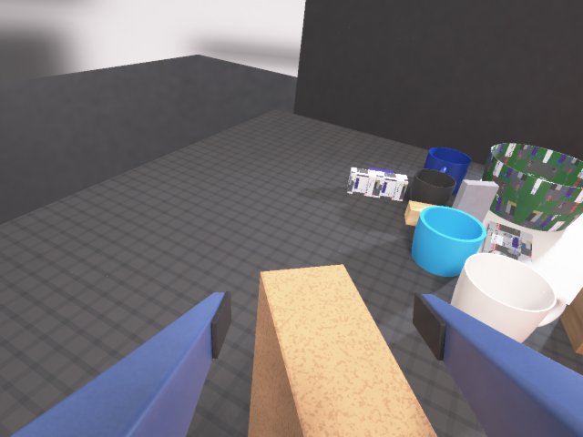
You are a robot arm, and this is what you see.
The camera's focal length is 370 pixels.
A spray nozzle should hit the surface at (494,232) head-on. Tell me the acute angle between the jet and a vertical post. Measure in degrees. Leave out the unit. 0
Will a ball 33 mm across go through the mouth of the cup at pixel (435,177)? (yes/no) Yes.
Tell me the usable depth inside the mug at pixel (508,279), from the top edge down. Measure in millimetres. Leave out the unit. 77
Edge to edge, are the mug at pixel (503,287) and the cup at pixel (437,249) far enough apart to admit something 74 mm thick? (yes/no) No.
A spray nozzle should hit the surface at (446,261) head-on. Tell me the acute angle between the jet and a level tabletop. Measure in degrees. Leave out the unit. 6
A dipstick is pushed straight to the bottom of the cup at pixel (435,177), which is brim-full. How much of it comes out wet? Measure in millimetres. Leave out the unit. 56
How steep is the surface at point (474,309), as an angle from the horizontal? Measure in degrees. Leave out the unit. 87
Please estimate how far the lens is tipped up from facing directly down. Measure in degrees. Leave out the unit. 57
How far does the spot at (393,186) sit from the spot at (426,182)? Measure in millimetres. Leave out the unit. 68
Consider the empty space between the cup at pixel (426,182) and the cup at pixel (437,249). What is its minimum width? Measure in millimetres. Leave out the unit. 76
